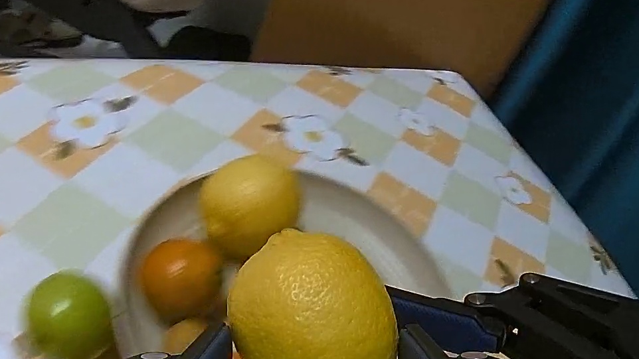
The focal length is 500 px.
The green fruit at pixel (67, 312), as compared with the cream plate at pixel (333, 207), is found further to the left in the image.
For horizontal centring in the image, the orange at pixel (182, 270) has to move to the right.
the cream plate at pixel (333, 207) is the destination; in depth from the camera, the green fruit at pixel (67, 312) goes farther
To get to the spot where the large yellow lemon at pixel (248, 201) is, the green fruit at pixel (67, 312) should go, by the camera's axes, 74 millimeters to the right, 51 millimeters up and 66 millimeters forward.
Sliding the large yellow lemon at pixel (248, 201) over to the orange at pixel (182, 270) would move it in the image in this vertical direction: down.
